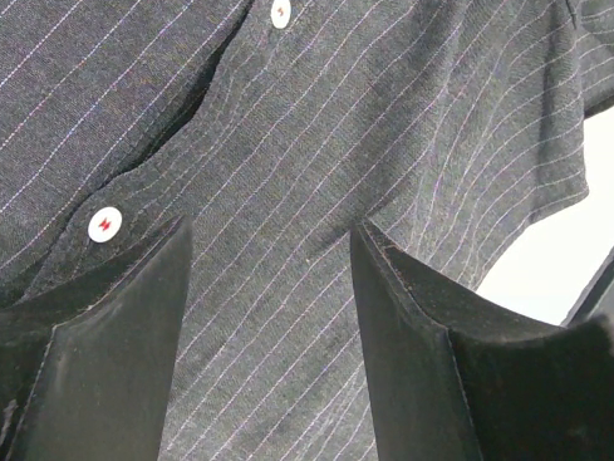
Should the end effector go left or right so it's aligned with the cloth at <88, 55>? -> Left
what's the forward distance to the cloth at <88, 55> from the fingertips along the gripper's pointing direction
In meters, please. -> Approximately 0.036 m
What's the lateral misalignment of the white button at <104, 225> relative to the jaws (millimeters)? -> 52 mm to the left
